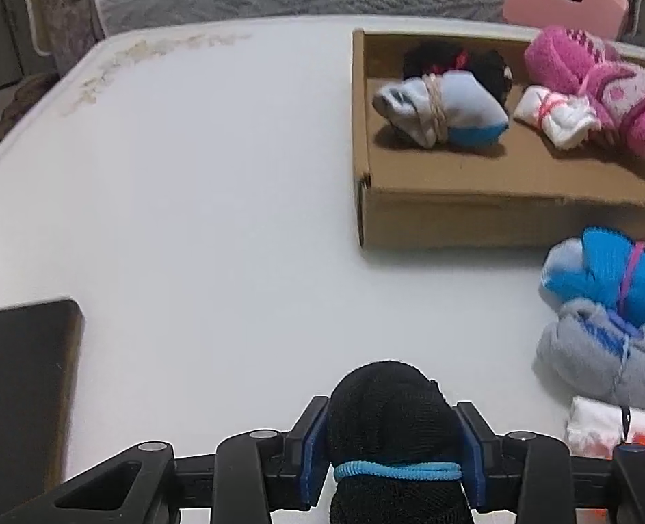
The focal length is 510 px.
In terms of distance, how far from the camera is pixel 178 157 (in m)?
0.37

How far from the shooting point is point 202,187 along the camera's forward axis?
0.34 m

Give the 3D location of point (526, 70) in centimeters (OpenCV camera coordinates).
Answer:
(17.6, -17.4, 40.8)

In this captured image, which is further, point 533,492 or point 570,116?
point 570,116

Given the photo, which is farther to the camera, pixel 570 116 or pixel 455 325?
pixel 570 116

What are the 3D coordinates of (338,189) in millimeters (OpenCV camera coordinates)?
(10, -47, 328)

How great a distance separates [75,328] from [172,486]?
0.19m

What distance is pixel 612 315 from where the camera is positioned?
0.21 meters

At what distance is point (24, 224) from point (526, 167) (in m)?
0.36

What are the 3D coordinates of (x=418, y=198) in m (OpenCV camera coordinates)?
(0.047, -0.032, 0.249)

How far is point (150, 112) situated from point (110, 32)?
0.94 meters

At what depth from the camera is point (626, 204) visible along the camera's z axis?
0.24m

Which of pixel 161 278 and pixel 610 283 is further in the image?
pixel 161 278

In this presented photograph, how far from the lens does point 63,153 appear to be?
392 millimetres

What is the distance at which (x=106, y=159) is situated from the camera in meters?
0.38

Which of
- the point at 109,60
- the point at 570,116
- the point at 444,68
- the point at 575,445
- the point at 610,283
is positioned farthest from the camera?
the point at 109,60

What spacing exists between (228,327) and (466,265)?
0.437 feet

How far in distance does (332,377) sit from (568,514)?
171 mm

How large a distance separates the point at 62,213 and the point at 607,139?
0.40 meters

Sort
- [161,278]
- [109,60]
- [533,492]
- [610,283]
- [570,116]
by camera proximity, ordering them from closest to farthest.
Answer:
[533,492]
[610,283]
[161,278]
[570,116]
[109,60]

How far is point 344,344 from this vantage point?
24.6 centimetres

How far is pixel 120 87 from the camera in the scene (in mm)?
467

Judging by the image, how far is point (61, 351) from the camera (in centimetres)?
23.8
